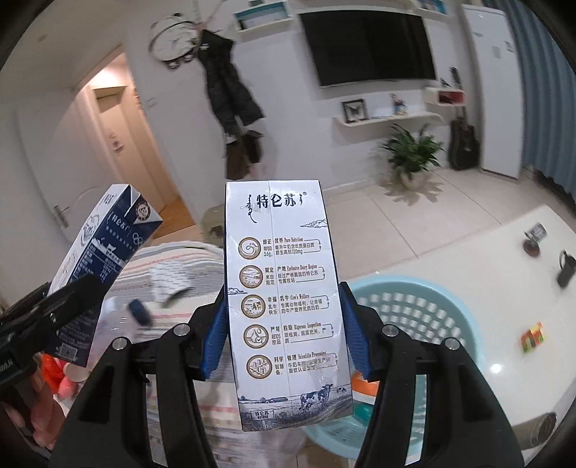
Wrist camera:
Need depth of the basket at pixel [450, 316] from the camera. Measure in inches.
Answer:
Along the camera's viewing axis, the basket at pixel [450, 316] is 9.5 in out.
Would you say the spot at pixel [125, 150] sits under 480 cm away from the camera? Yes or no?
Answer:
Yes
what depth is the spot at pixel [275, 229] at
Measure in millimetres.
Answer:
The spot at pixel [275, 229] appears at a camera distance of 105 mm.
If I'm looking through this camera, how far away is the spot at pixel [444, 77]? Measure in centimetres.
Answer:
From the lens, the spot at pixel [444, 77] is about 121.5 cm away.
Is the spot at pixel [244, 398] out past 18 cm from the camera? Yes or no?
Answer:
No
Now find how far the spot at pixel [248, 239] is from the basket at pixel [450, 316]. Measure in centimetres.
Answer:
The straight-line distance between the basket at pixel [450, 316] and the spot at pixel [248, 239] is 31.3 cm.
